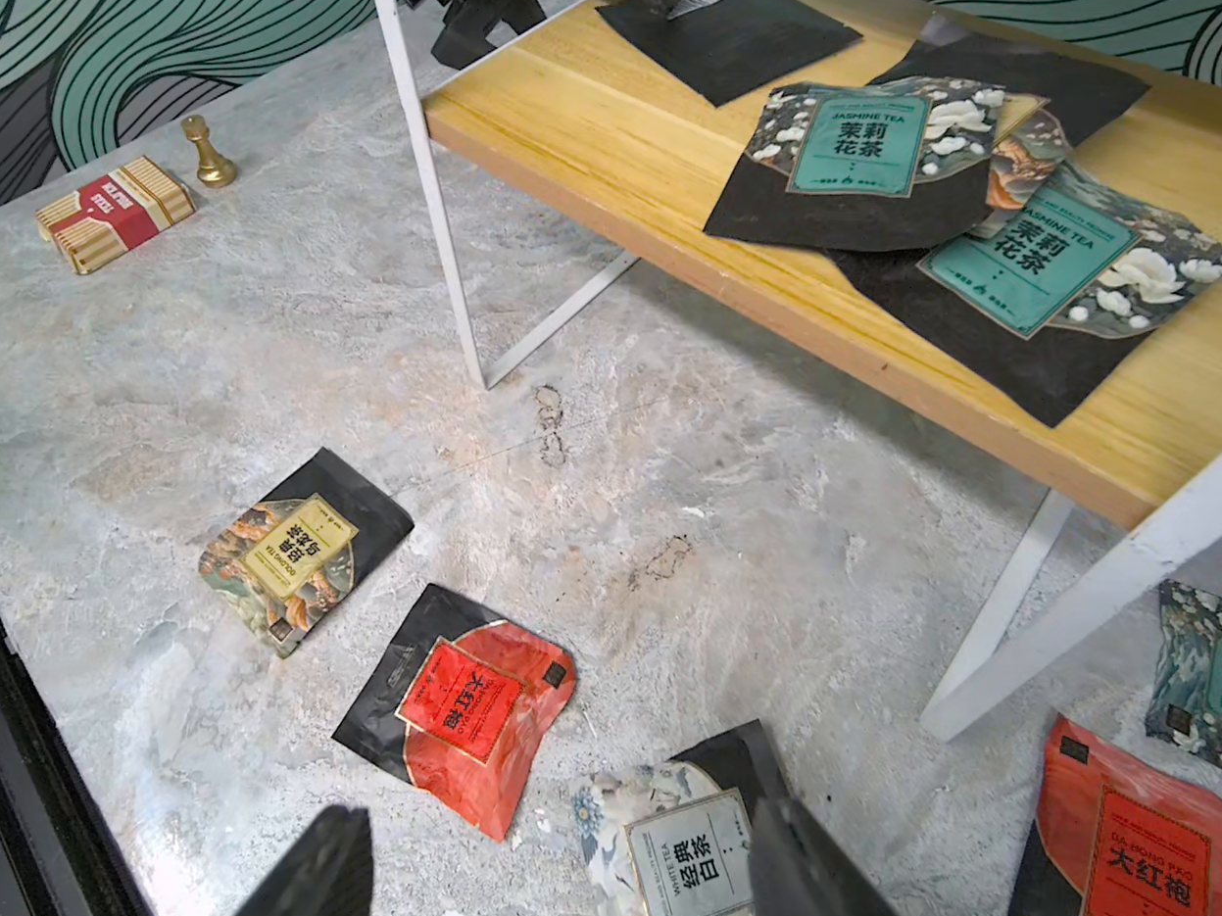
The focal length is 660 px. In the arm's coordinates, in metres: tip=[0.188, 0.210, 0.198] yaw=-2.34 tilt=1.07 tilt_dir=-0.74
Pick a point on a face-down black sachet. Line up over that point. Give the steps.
Face-down black sachet: pixel (729, 35)
Spot straight below the gripper: (580, 907)
Offset right in the picture ≈ 0.071 m
Offset up in the picture ≈ 0.279 m
Picture right, in the arm's axes = (cos(yaw), sin(yaw)) = (cos(-2.34), sin(-2.34)) = (-0.696, -0.718)
Picture up, in the arm's axes = (-sin(yaw), cos(yaw)) = (0.718, -0.696)
Move = offset right * picture right + offset up * picture up = 0.071 * (-0.696, -0.718) + 0.279 * (0.718, -0.696) = (0.151, -0.245) m
Target = tip + move = (0.188, 0.210) + (0.151, -0.245) = (0.339, -0.035) m
Length of the move = sqrt(0.151^2 + (-0.245)^2) = 0.288 m
Lined up before the move (within 0.02 m)? 0.288 >= 0.02, so no
